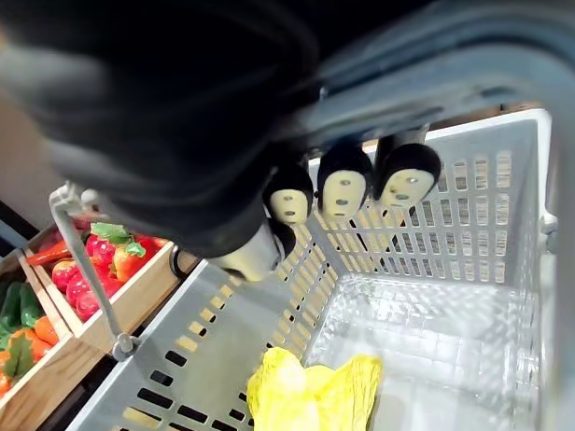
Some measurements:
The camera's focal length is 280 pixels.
From the camera's viewpoint, is point (384, 190) closer in than point (144, 365)?
yes

What's the length of the vector from point (345, 104) to point (501, 405) (meters)?
0.315 m

Not the pixel distance, the real one: how far is point (384, 190) from point (264, 29) (meters)?
0.063 m

Which one is more distant from the lens: point (501, 405) or point (264, 29)?
point (501, 405)

